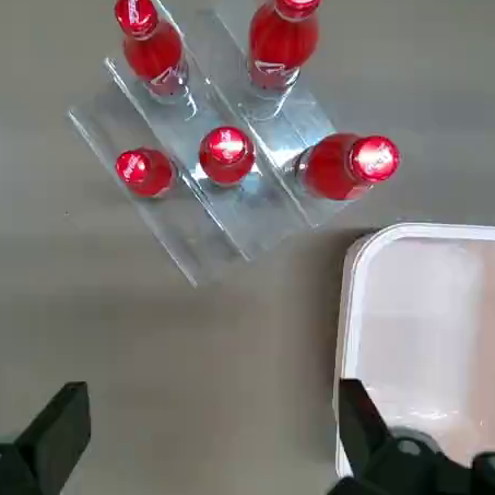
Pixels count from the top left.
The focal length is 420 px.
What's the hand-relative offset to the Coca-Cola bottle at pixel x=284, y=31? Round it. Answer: 1 inch to the right; 7 inches up; 6 inches forward.
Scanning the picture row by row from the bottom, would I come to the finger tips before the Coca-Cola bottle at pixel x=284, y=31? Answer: Yes.
